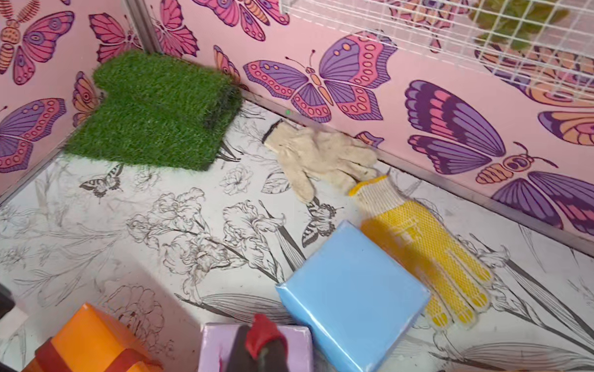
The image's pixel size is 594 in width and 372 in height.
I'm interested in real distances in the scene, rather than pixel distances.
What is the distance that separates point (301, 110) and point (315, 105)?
39 millimetres

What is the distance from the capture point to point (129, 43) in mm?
761

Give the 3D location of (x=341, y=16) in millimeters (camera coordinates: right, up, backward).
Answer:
(66, 244, -502)

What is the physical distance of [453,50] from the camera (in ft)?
1.52

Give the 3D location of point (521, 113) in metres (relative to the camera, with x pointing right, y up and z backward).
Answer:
(0.297, 0.093, -0.484)

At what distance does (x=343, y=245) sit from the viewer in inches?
18.33

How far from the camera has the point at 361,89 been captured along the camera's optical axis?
1.923ft

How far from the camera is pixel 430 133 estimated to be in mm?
579

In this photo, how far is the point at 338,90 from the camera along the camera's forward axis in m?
0.61

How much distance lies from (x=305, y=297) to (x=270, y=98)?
0.43m

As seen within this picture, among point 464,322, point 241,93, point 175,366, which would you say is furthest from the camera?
point 241,93

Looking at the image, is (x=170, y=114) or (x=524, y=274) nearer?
(x=524, y=274)

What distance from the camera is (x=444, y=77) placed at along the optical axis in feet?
1.64

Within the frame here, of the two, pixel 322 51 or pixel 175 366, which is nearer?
pixel 175 366

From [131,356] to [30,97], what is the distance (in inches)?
21.98

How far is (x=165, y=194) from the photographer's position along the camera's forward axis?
0.59 m

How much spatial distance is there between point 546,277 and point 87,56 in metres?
0.92

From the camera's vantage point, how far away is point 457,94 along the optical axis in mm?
508

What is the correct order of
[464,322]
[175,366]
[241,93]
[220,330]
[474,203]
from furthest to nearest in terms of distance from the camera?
[241,93] > [474,203] > [464,322] > [175,366] > [220,330]

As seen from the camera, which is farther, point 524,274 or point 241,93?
point 241,93

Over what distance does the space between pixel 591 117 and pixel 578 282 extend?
0.22m

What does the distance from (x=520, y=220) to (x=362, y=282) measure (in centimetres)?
31.1

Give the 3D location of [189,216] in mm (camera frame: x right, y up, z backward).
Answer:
(-192, -48, -573)
